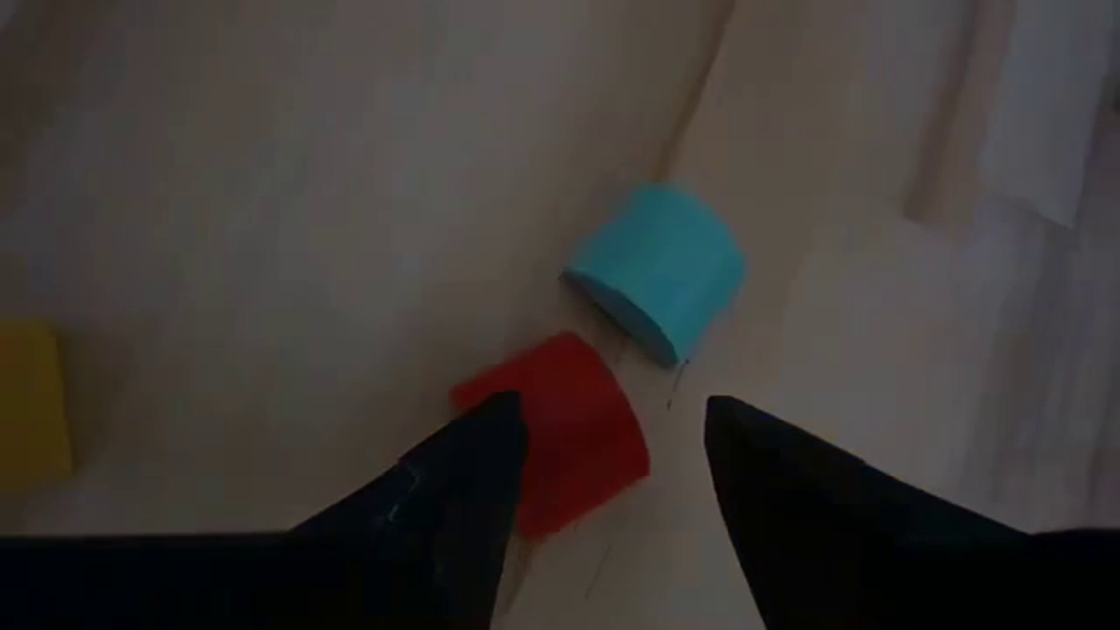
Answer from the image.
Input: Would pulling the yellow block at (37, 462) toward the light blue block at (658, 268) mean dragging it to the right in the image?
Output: yes
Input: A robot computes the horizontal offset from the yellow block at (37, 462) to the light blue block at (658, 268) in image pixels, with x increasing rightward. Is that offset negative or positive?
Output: positive
